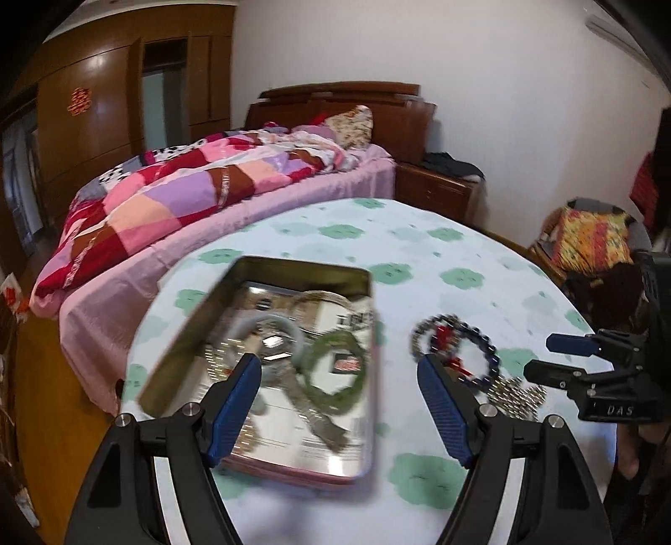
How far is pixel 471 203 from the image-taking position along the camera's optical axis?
4.679ft

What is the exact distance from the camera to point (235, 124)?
2.78 m

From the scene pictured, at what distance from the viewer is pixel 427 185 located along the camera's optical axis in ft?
4.85

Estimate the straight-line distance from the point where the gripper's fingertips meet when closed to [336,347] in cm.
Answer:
10.2

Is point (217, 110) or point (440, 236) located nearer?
point (440, 236)

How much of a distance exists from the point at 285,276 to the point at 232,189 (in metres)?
0.77

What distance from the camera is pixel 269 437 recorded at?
0.16m

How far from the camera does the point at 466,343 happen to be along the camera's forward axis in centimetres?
24.4

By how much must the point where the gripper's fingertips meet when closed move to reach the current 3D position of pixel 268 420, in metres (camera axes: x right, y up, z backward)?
(-0.052, -0.064, -0.040)

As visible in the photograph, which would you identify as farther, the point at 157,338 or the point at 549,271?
the point at 549,271

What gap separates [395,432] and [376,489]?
4.9cm

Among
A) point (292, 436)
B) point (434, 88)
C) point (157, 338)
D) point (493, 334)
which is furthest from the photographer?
point (434, 88)

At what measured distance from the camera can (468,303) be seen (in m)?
0.29

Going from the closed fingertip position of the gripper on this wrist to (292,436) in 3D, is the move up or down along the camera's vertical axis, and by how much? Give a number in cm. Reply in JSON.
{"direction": "down", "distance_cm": 7.1}

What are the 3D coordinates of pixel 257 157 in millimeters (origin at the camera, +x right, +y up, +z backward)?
(-385, 626, -1077)

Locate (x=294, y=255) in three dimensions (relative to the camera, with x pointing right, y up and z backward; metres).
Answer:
(-0.061, 0.046, -0.353)

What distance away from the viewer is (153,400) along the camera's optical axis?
13.6cm

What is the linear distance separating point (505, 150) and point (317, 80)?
5.793ft

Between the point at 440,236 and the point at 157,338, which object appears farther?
the point at 440,236

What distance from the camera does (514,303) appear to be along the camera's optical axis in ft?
0.94

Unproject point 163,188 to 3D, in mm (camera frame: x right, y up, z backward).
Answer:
(-611, 352, -702)

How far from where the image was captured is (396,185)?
161.2cm

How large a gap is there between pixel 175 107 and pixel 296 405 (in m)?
3.83

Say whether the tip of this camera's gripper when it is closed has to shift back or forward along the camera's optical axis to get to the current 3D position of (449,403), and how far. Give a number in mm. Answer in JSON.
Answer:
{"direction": "back", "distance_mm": 54}

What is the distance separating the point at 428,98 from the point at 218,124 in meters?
2.68

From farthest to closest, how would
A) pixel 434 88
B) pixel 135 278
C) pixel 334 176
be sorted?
pixel 434 88 → pixel 334 176 → pixel 135 278

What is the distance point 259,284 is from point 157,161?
187.2 centimetres
